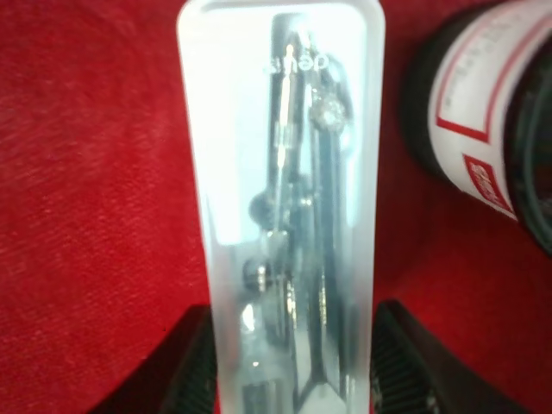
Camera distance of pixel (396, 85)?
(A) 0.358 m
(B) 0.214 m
B
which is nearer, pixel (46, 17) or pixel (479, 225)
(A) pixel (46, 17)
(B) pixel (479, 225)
A
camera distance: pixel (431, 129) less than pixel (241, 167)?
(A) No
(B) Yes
A
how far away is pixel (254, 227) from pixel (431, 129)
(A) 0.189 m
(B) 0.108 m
B
